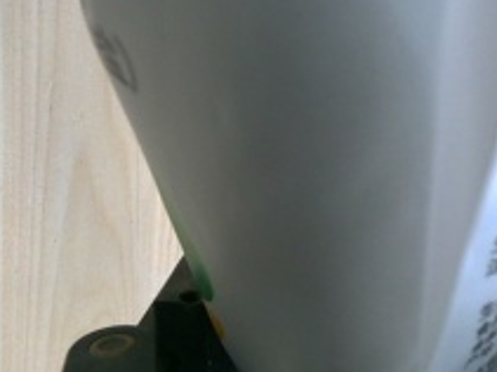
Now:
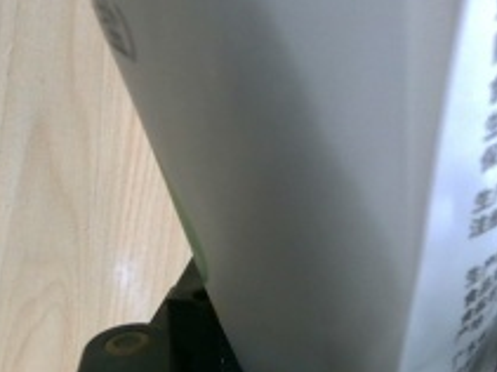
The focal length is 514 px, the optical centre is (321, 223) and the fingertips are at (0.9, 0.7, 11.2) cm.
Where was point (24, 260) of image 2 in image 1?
[74, 292]
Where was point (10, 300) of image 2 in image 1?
[62, 332]
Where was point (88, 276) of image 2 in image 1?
[134, 304]
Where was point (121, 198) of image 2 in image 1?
[162, 225]
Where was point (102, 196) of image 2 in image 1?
[144, 224]
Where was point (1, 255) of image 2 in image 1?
[51, 289]
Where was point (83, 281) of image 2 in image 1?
[130, 309]
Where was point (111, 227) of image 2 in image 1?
[154, 253]
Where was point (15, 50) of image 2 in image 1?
[55, 88]
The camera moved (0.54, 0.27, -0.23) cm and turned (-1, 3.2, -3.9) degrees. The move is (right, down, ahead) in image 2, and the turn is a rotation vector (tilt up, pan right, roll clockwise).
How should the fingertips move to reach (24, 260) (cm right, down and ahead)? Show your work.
In image 1: (74, 292)
Lens distortion: small
With the camera's turn undone = (74, 292) rotated by (1, -3.2, 3.9) degrees = (34, 266)
Shift in x = 34 - 24 = 10 px
Pixels from centre = 34 - 321 = -287 px
Depth = (focal length × move right - pixels from centre × move ahead) / shift = (514 × 0.54 - (-287) × (-0.23)) / 10 = (277.56 - 66.01) / 10 = 211.55 / 10 = 21.2 cm
Right of the camera ≈ -12.4 cm
Down from the camera ≈ 1.5 cm
From the fingertips = (right, down, depth) - fingertips = (-12.4, 1.5, 21.2) - (0.9, 0.7, 11.2) = (-13.3, 0.8, 10.0) cm
Would closing now pinch that exact spot? no
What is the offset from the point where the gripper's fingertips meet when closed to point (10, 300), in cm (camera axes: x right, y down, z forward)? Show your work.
In image 1: (62, 332)
Lens distortion: small
With the camera's turn undone = (62, 332) rotated by (1, -3.2, 3.9) degrees = (19, 307)
Shift in x = 19 - 10 = 9 px, too small to triangulate
Depth ≈ 21.1 cm
Right of the camera = (x - centre x) × depth / focal length = (10 - 321) × 21.1 / 514 = -12.8 cm
Down from the camera = (y - centre y) × depth / focal length = (300 - 223) × 21.1 / 514 = 3.2 cm
From the fingertips = (right, down, depth) - fingertips = (-12.8, 3.2, 21.1) - (0.9, 0.7, 11.2) = (-13.7, 2.5, 9.9) cm
Would closing now pinch that exact spot? no
